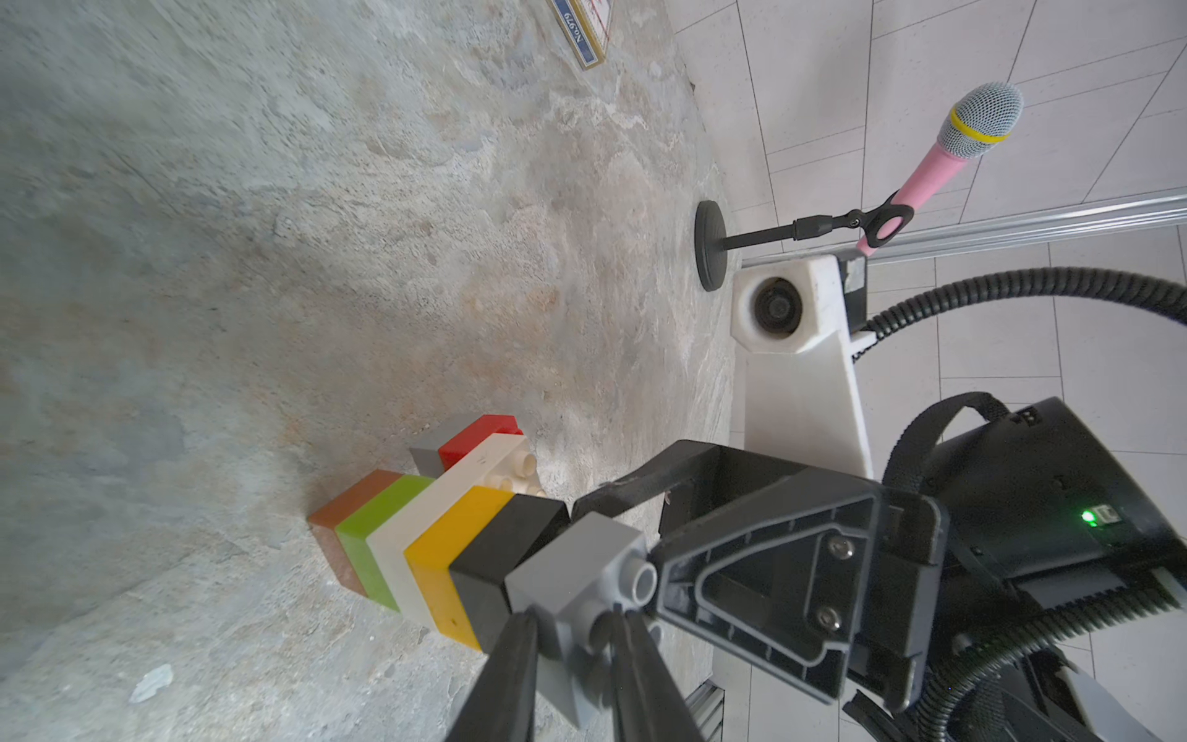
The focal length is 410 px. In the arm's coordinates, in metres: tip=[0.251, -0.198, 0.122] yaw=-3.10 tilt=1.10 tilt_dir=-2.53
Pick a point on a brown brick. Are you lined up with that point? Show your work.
Brown brick: at (350, 508)
Spot straight below the gripper: (454, 585)
Gap right in the image ≈ 0.001 m
Gap up in the image ≈ 0.014 m
Image right, in the arm's axes = (cos(yaw), sin(yaw)) = (cos(-3.10), sin(-3.10)) = (-0.999, -0.042)
Image up, in the arm's axes = (-sin(yaw), cos(yaw)) = (0.042, -0.999)
Move = gap right · image right + gap up · image up = 0.001 · (-0.999, -0.042) + 0.014 · (0.042, -0.999) = (0.000, -0.014) m
Goal = tip + move = (0.251, -0.198) + (0.000, -0.014) = (0.251, -0.212) m
Distance to move = √(0.000² + (-0.014)²) = 0.014 m
Lined up (within 0.02 m)? 0.014 < 0.02, so yes
